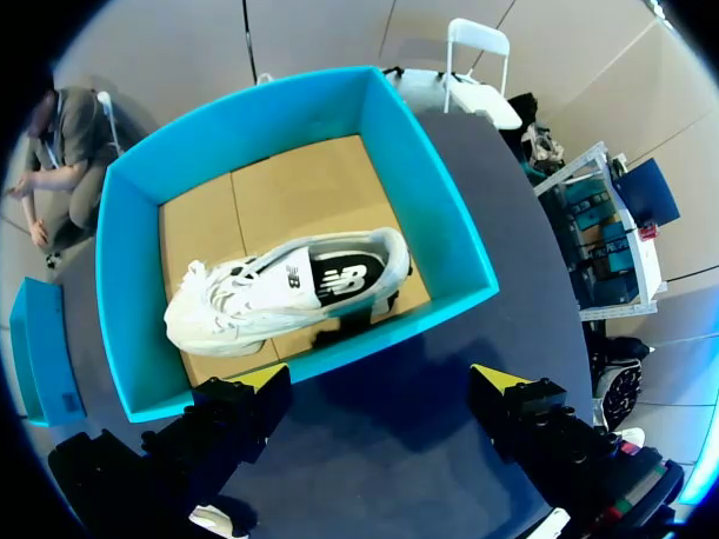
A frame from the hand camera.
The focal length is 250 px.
Estimate how far from the lens the spot at x=566, y=367 is. [inches] -> About 12.7 inches from the camera.
Give me the depth of the spot at x=421, y=398. [inches] -> I'd say 11.5 inches.
Tell me the distance from the camera to the spot at x=500, y=117. [inches] -> The camera is 36.4 inches from the spot at x=500, y=117.
Is the spot at x=460, y=234 nearer to the point the photo was taken from than the spot at x=566, y=254? -> Yes.
